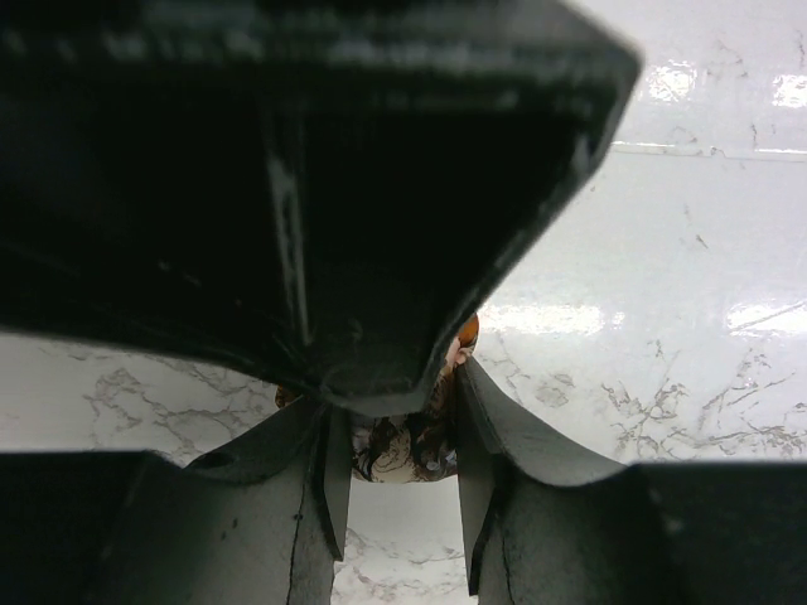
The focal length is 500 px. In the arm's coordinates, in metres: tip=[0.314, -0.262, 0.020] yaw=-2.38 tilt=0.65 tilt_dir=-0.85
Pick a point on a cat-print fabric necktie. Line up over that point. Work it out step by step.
Cat-print fabric necktie: pixel (407, 448)
Going straight down, the gripper lands at: (404, 353)
Offset right in the image ≈ 0.000 m
Offset up in the image ≈ -0.016 m
Image right, in the arm's axes = (cos(yaw), sin(yaw)) = (cos(-2.38), sin(-2.38)) = (-0.724, -0.690)
Image up, in the arm's axes = (-sin(yaw), cos(yaw)) = (0.690, -0.724)
Move = offset right × image right + offset up × image up = 0.000 × (-0.724, -0.690) + (-0.016) × (0.690, -0.724) = (-0.011, 0.012) m
Target = tip + move = (0.314, -0.262) + (-0.011, 0.012) = (0.303, -0.250) m
Distance to move = √((-0.011)² + 0.012²) = 0.016 m
Lined up before the move (within 0.02 m)? 0.016 < 0.02, so yes
